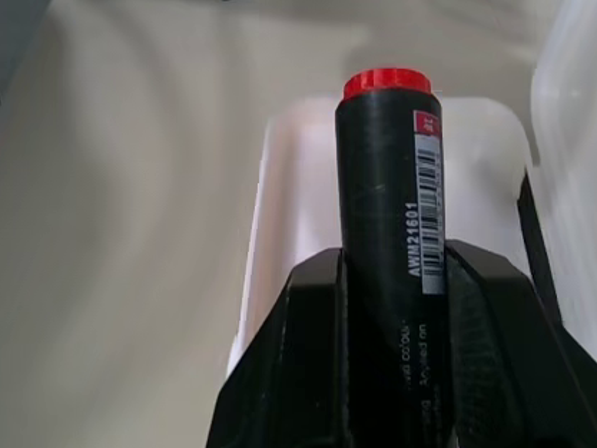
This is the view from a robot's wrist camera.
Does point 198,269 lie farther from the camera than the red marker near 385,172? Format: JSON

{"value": true}

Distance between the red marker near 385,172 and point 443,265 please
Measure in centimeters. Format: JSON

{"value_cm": 1.7}

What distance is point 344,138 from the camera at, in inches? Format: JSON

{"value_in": 3.8}

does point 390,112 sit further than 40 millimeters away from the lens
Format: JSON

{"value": true}

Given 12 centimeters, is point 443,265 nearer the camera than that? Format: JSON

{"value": true}

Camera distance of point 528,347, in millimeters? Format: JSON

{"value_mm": 64}

